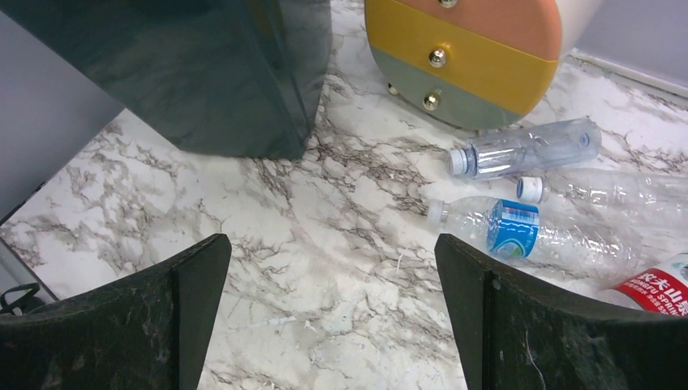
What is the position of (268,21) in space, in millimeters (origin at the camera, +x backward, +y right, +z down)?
(-316, -70, -159)

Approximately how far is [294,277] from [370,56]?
1.238 feet

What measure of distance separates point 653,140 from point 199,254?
1.921ft

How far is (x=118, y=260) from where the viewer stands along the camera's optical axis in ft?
1.607

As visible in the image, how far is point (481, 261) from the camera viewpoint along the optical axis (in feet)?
0.352

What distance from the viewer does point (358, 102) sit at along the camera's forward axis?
0.549m

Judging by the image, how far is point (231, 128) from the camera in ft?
1.482

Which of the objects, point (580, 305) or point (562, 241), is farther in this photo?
point (562, 241)

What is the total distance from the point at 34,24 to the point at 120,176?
0.275m

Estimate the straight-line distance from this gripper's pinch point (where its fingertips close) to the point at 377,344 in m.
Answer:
0.301

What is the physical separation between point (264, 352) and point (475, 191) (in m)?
0.336

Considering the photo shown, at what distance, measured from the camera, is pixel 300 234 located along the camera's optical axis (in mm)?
473

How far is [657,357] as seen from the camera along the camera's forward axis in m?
0.049

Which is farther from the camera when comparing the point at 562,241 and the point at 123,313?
the point at 562,241

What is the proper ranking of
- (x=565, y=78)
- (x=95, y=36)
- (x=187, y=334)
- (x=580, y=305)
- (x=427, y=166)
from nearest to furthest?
(x=580, y=305), (x=187, y=334), (x=95, y=36), (x=427, y=166), (x=565, y=78)

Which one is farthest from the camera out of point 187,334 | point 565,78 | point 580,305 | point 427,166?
point 565,78

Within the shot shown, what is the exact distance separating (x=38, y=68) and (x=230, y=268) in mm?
418

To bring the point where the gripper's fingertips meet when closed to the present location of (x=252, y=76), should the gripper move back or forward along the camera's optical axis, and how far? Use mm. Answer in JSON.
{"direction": "forward", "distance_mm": 197}

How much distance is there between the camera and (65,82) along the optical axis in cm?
55.2

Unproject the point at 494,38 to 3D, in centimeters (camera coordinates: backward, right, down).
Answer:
(-33.9, 14.3, -15.4)

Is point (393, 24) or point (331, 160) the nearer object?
point (393, 24)

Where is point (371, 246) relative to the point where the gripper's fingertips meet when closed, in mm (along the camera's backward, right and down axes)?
(-305, 38, 45)

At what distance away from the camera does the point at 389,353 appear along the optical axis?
401 millimetres

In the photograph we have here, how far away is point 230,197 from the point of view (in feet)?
1.668

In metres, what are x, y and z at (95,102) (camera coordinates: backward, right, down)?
(-0.599, -0.433, -0.163)

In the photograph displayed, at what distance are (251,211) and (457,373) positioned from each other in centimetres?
32.9

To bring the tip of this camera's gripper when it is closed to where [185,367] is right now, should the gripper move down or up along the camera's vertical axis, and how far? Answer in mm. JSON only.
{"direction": "down", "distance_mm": 34}
